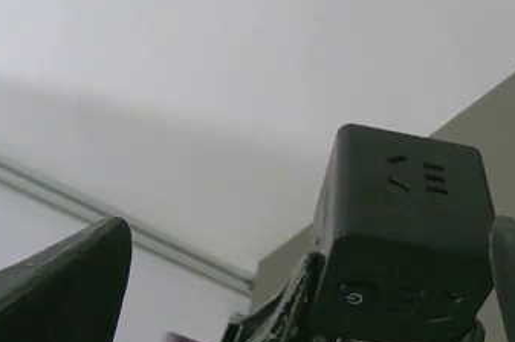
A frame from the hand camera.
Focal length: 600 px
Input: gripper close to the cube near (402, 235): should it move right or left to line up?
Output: Right.
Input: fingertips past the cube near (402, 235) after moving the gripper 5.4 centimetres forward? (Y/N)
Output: Y.
